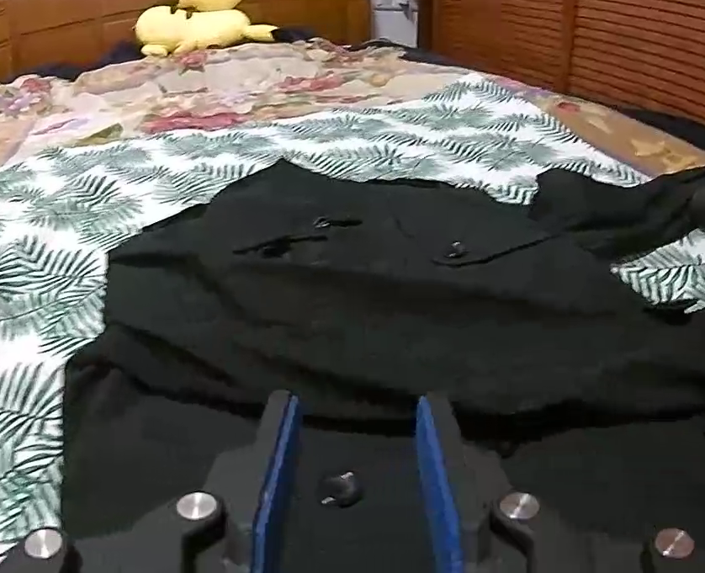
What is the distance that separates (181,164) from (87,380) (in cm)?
49.9

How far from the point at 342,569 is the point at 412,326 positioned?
179mm

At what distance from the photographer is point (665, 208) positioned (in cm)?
53.5

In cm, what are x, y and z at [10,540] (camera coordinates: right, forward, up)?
(-19.4, 22.0, -14.4)

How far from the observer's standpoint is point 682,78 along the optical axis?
2.703 ft

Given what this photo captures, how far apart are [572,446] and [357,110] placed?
32.92 inches

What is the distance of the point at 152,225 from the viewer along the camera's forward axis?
51.2cm

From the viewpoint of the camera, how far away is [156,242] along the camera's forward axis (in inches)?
18.63

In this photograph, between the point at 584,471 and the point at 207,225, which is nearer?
the point at 584,471

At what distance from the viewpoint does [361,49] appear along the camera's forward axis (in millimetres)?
1729

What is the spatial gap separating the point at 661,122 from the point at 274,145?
699 millimetres

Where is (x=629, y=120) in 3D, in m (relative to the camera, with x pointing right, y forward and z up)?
(0.494, 0.796, 0.295)

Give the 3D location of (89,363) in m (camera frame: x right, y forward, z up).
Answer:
(-0.178, 0.316, -0.053)

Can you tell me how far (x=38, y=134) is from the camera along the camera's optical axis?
983 mm

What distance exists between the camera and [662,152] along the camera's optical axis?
696mm

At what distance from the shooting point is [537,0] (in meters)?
1.155

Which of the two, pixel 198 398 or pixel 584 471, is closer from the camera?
pixel 584 471

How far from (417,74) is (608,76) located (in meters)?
0.451

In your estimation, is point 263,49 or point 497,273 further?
point 263,49

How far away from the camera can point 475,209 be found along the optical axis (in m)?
0.544

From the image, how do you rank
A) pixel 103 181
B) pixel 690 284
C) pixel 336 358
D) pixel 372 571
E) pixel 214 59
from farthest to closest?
pixel 214 59
pixel 103 181
pixel 690 284
pixel 336 358
pixel 372 571

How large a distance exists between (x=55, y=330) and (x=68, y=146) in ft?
2.026

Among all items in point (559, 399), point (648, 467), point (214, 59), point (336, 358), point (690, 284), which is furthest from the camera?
point (214, 59)
